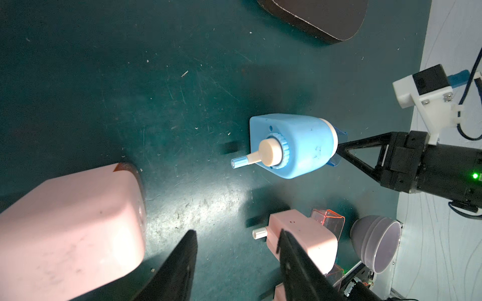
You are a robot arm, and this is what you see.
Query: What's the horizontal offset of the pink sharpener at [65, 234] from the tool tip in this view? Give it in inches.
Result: 3.6 inches to the left
